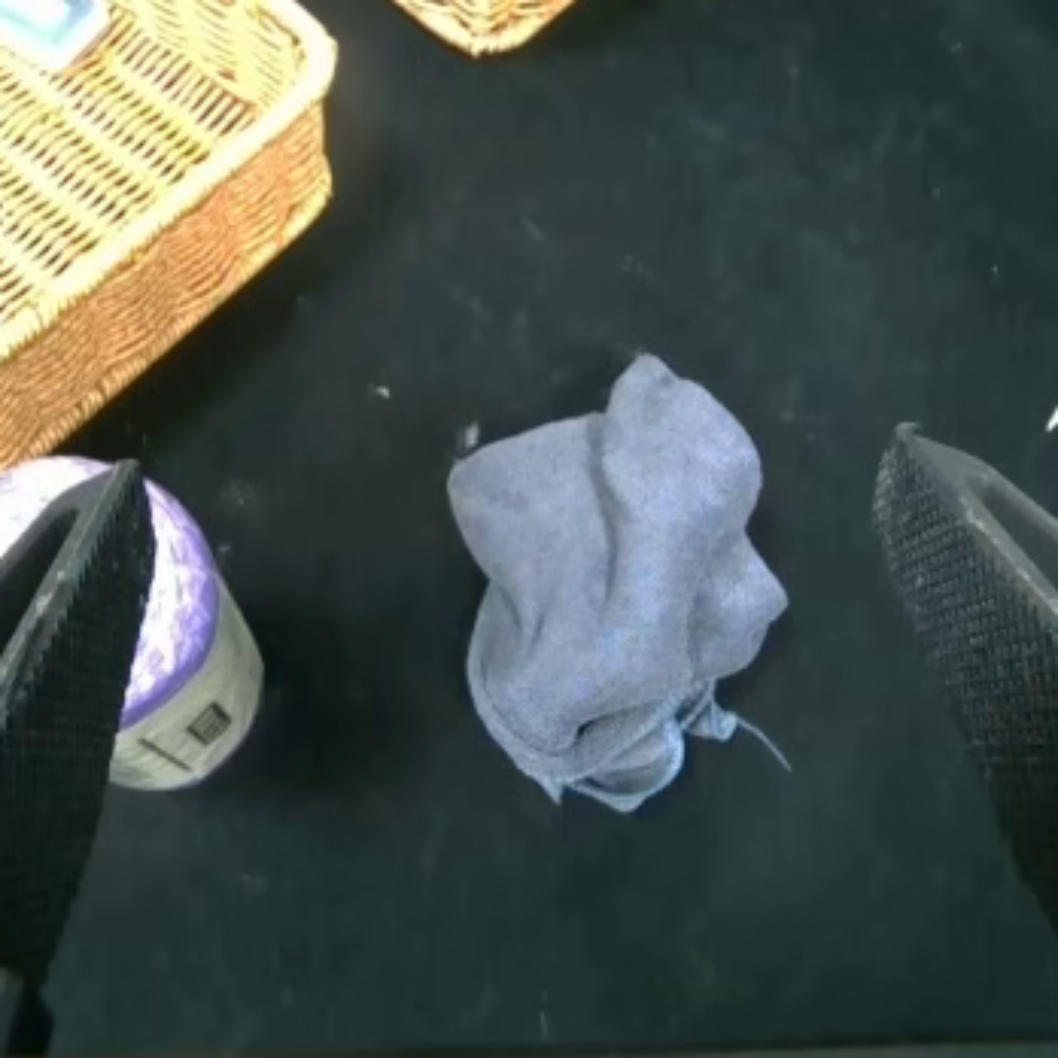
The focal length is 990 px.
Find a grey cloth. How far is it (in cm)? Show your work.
Pixel: (606, 503)
Edge pixels: (532, 434), (704, 735)
Size in pixels = sqrt((704 - 532)^2 + (735 - 434)^2) = 347 px
Physical size: about 11.1 cm
Distance = focal length * physical size / size in pixels = 990 * 11.1 / 347 = 31.7 cm
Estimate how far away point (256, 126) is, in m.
0.31
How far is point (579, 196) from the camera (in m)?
0.39
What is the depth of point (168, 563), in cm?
20.9
